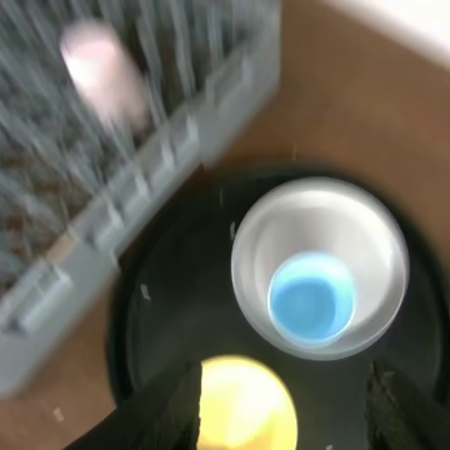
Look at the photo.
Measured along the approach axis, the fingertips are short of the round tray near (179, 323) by 27 centimeters.
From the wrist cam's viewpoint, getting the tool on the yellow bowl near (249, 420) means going down.
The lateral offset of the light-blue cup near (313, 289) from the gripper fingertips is 3 centimeters to the right.
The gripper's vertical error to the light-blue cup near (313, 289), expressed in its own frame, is 18 centimeters down.
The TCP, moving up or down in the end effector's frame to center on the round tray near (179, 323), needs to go 20 centimeters down.
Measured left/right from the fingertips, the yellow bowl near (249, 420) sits 3 centimeters to the left.
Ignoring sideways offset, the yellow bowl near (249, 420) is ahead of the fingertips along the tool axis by 21 centimeters.
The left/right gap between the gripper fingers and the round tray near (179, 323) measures 11 centimeters to the left.
